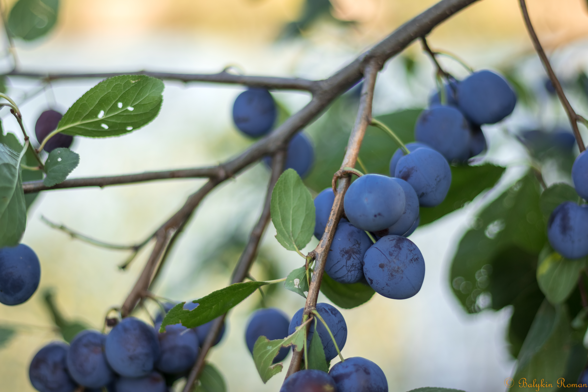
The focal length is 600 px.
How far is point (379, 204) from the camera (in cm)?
21.5
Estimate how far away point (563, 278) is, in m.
0.308
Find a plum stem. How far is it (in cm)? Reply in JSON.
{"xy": [390, 133], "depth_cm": 25.4}
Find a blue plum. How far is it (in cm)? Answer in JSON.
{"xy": [394, 267], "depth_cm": 22.2}
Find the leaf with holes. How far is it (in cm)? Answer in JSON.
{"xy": [114, 107], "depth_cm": 25.9}
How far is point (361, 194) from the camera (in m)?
0.218
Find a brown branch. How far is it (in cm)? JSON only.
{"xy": [340, 194], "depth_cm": 22.9}
